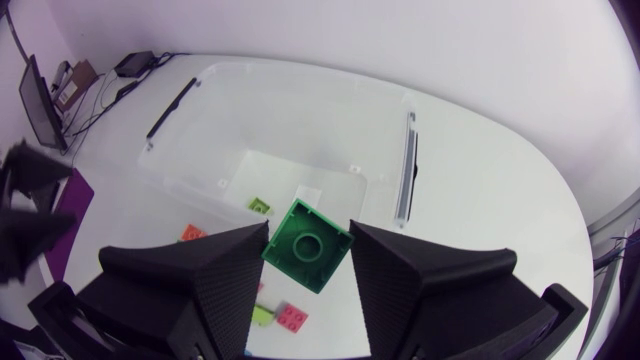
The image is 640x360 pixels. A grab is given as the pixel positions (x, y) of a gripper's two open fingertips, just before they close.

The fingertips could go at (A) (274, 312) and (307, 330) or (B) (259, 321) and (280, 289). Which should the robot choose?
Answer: A

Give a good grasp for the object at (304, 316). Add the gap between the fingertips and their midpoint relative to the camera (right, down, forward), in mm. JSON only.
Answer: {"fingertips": [[277, 307], [309, 327]], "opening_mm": 53, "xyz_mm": [-24, 204, 262]}

